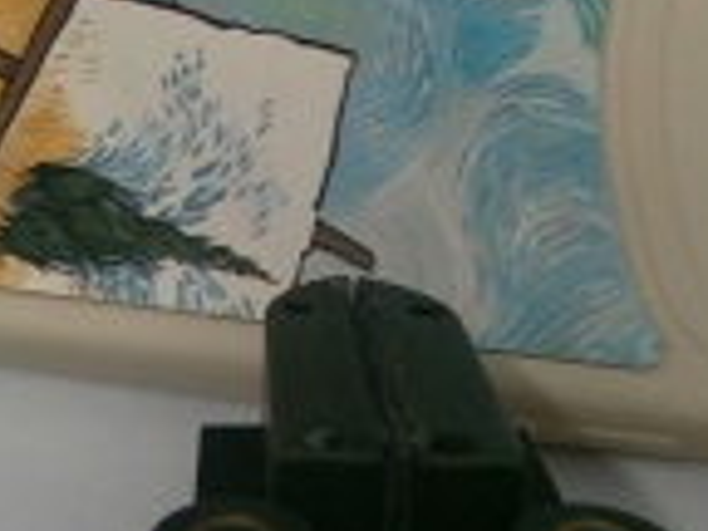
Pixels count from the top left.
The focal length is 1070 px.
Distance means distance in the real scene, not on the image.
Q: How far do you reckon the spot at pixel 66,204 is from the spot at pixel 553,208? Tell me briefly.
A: approx 5.6 cm
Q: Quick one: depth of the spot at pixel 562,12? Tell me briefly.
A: About 13.3 cm.
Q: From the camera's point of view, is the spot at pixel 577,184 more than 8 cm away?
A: Yep.
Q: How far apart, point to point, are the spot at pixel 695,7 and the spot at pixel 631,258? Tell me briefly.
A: It comes to 3.4 cm.
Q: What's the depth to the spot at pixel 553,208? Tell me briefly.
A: The depth is 12.4 cm.
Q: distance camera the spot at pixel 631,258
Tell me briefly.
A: 12.1 cm from the camera.
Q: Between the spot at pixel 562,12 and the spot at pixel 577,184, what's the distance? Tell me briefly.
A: That's roughly 2.3 cm.
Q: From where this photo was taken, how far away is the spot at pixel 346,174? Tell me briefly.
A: Estimated at 12.5 cm.
